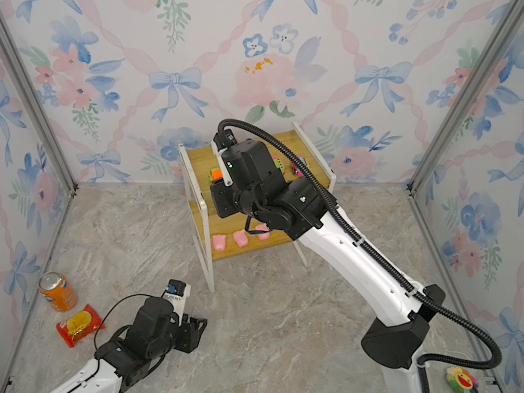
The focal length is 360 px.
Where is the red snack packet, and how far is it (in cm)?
(83, 325), 88.1 cm
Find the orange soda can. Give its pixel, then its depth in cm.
(57, 289), 86.7 cm
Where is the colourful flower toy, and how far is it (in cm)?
(465, 384), 81.1 cm
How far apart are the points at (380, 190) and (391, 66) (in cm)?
41.7
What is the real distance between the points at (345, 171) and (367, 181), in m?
0.113
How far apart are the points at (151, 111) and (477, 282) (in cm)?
100.4
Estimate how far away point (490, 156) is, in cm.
91.7
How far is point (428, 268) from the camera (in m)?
1.028
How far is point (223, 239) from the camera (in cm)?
86.6
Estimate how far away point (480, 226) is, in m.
0.954
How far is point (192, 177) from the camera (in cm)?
74.3
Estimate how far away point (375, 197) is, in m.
1.195
